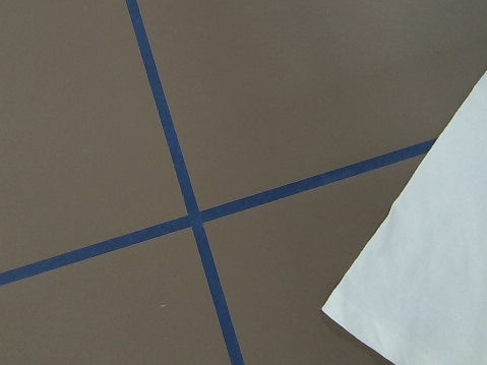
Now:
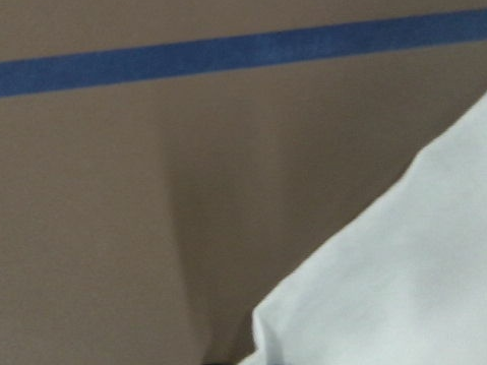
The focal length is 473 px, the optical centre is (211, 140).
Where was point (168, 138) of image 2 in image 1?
[310, 211]
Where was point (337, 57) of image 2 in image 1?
[367, 169]
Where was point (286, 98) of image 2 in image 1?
[351, 188]
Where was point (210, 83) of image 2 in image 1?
[321, 188]
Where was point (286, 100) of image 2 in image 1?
[351, 189]
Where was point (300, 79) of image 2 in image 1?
[355, 180]
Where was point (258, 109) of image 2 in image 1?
[341, 194]
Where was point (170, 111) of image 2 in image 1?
[308, 200]
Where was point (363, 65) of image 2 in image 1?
[378, 171]
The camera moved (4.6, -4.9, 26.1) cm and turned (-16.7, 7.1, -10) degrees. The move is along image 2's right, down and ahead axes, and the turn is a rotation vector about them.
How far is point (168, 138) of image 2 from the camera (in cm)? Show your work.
In image 1: (310, 211)
Lens distortion: small
Without the rotation = (310, 211) rotated by (16.7, -7.1, 10) degrees = (248, 83)
Disparity in x = 248 - 168 = 80 px
Pixels from centre = 248 - 211 = 37 px
Depth = (focal length · move right - pixels from centre · move ahead) / disparity = (473 · 4.6 - 37 · 26.1) / 80 = (2175.8 - 965.7) / 80 = 1210.1 / 80 = 15.1 cm
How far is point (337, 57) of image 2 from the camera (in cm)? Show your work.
In image 1: (367, 169)
Lens distortion: small
Without the rotation = (367, 169) rotated by (16.7, -7.1, 10) degrees = (311, 53)
Disparity in x = 311 - 337 = -26 px
Pixels from centre = 311 - 211 = 100 px
Depth = (focal length · move right - pixels from centre · move ahead) / disparity = (473 · 4.6 - 100 · 26.1) / (-26) = (2175.8 - 2610) / (-26) = -434.2 / (-26) = 16.7 cm
